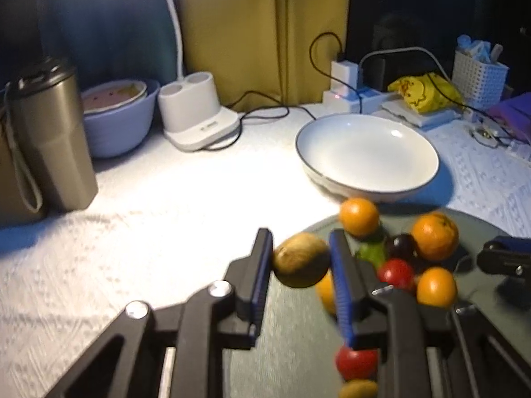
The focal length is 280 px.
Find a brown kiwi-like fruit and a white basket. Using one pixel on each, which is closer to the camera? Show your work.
Brown kiwi-like fruit: at (301, 259), depth ≈ 10.2 cm
White basket: at (479, 76), depth ≈ 44.2 cm
Depths: 10.2 < 44.2
Answer: brown kiwi-like fruit
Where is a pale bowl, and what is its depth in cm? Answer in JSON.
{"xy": [118, 122], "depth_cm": 28.5}
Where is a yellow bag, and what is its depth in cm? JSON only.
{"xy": [425, 92], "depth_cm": 41.9}
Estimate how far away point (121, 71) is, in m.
0.365
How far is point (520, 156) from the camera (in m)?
0.350
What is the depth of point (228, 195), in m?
0.288
